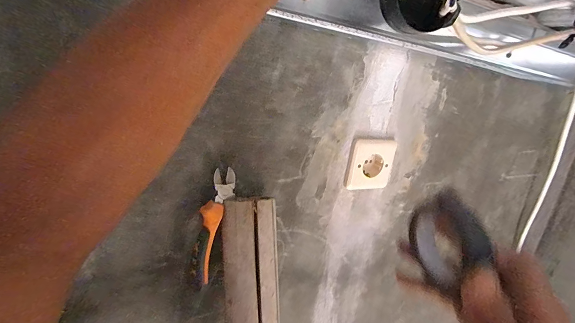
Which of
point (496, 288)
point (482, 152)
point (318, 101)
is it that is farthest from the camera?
point (482, 152)

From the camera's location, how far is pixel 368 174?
1.514ft

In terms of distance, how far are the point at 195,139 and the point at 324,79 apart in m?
0.174

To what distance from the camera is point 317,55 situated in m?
0.360

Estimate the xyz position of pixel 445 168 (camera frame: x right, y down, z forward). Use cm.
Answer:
(28.0, 1.2, 52.8)

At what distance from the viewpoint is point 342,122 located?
41.2 centimetres

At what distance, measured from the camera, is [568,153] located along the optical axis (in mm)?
699

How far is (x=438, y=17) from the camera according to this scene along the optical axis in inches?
12.68

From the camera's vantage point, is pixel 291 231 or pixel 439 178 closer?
pixel 291 231

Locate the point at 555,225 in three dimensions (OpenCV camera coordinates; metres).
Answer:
(0.659, 0.157, 0.729)

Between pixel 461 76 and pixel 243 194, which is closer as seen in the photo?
pixel 243 194

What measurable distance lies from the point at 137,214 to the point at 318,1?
0.323 meters

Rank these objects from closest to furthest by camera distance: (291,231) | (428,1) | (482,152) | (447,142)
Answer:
(428,1) → (291,231) → (447,142) → (482,152)

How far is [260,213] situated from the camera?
34.3cm

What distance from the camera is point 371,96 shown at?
1.361 feet

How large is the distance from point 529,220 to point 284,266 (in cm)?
59.6

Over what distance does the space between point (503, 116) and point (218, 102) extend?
522 millimetres

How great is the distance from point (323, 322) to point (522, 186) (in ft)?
1.707

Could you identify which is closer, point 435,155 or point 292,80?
point 292,80

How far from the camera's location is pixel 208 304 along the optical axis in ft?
1.389

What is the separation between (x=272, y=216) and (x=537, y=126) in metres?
0.593

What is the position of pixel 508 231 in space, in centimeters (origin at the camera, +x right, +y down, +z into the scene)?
(51.4, 16.4, 69.1)

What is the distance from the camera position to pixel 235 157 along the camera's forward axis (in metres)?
0.365
